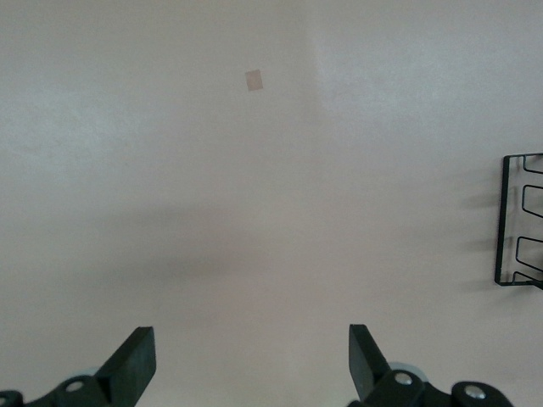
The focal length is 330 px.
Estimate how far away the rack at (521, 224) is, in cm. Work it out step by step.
Physical size ≈ 22.9 cm
Edge pixels: (518, 154), (518, 285)
Apparent size = 285 - 154 = 131 px
Depth = focal length * physical size / apparent size = 330 * 22.9 / 131 = 57.7 cm
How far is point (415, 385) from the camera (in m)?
0.100
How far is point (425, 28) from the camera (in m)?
0.501
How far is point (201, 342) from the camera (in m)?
0.609
